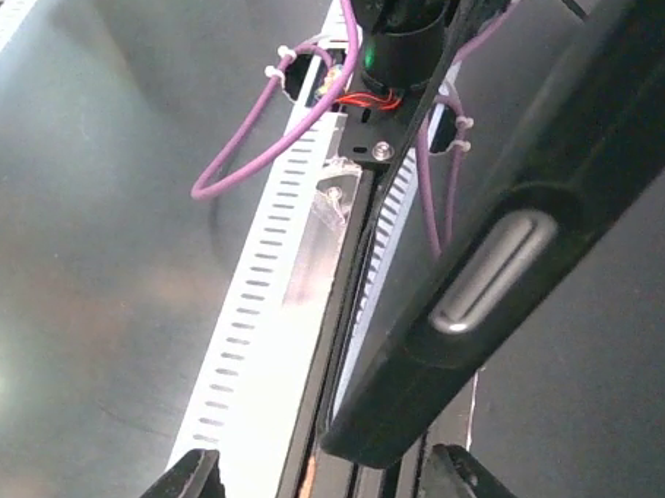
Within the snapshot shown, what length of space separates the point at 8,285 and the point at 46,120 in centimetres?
17.5

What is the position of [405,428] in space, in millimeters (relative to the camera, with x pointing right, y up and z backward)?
(10, -25, -80)

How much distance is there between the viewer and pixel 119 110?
0.513 meters

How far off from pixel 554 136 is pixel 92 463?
1.200ft

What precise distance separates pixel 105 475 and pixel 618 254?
354 millimetres

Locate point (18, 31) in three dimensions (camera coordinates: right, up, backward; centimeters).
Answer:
(-33.4, 23.1, -60.1)

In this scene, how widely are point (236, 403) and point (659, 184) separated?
323 millimetres

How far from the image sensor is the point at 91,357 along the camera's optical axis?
38.2 cm

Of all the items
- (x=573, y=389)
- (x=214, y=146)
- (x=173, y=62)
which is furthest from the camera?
(x=173, y=62)

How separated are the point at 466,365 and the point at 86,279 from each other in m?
0.401

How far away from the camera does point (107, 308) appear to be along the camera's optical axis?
1.315 ft

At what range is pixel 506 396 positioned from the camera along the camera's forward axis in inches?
13.24

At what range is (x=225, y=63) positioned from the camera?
52.7 cm

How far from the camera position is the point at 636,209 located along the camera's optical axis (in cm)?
39.5

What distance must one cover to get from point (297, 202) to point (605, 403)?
24.4 centimetres

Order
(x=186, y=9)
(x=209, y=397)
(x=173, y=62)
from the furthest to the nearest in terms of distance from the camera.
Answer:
(x=186, y=9), (x=173, y=62), (x=209, y=397)

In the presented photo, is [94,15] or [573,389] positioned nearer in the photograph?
[573,389]

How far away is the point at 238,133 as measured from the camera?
0.471 meters

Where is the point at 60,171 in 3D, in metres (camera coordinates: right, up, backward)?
(-0.232, 0.066, -0.481)

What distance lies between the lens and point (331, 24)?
0.538 metres

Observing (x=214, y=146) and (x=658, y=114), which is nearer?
(x=658, y=114)

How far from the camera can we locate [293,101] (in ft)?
1.605

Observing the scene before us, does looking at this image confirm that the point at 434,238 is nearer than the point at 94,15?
Yes
